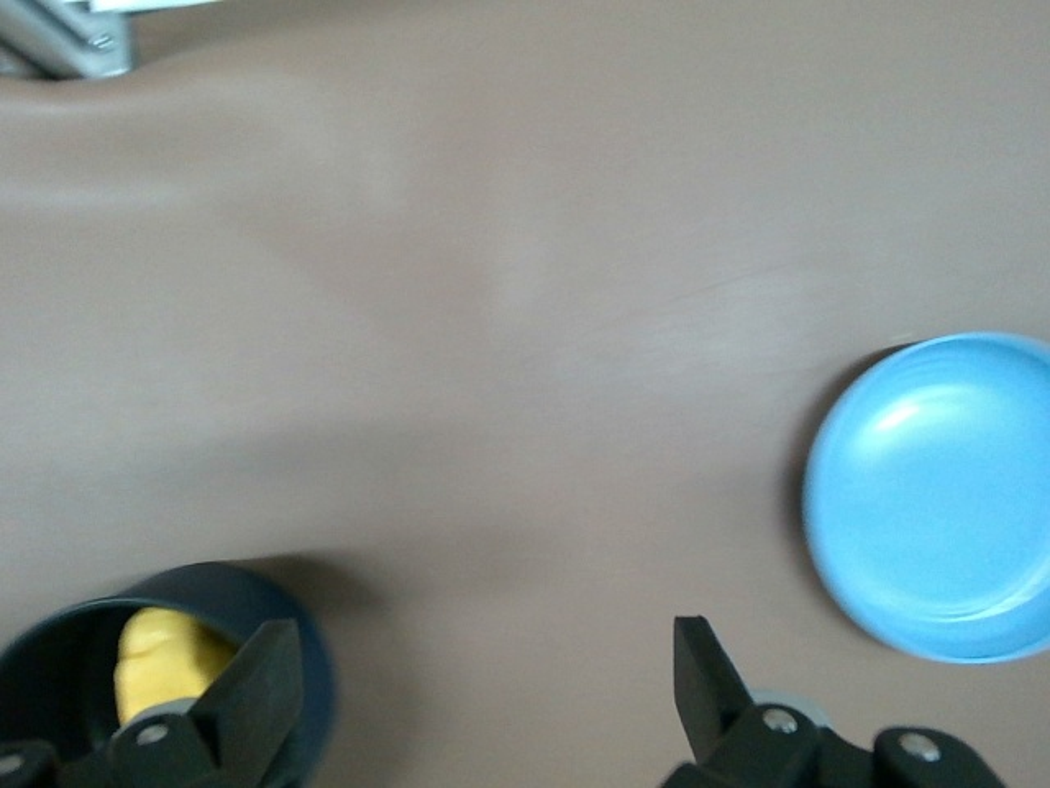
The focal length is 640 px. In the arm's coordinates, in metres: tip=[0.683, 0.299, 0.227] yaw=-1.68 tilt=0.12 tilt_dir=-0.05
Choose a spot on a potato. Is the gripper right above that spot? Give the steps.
Potato: pixel (173, 664)
Where the gripper would land: (511, 495)
Gap right in the picture ~ -0.186 m
Gap up in the picture ~ -0.083 m
Picture right, in the arm's axes = (cos(yaw), sin(yaw)) = (cos(-1.68), sin(-1.68)) = (-0.109, -0.994)
Picture up, in the arm's axes = (-sin(yaw), cos(yaw)) = (0.994, -0.109)
Move = gap right * picture right + gap up * picture up = -0.186 * (-0.109, -0.994) + (-0.083) * (0.994, -0.109) = (-0.062, 0.194) m
Target = tip + move = (0.683, 0.299) + (-0.062, 0.194) = (0.621, 0.493) m
Length of the move = sqrt((-0.062)**2 + 0.194**2) = 0.204 m
Lined up (within 0.02 m)? 0.204 >= 0.02, so no
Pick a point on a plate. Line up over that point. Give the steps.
Plate: pixel (937, 496)
Where the gripper would land: (511, 495)
Gap right in the picture ~ 0.267 m
Gap up in the picture ~ -0.006 m
Picture right, in the arm's axes = (cos(yaw), sin(yaw)) = (cos(-1.68), sin(-1.68)) = (-0.109, -0.994)
Picture up, in the arm's axes = (-sin(yaw), cos(yaw)) = (0.994, -0.109)
Move = gap right * picture right + gap up * picture up = 0.267 * (-0.109, -0.994) + (-0.006) * (0.994, -0.109) = (-0.035, -0.265) m
Target = tip + move = (0.683, 0.299) + (-0.035, -0.265) = (0.648, 0.034) m
Length of the move = sqrt((-0.035)**2 + (-0.265)**2) = 0.267 m
Already lined up (within 0.02 m)? 0.267 >= 0.02, so no
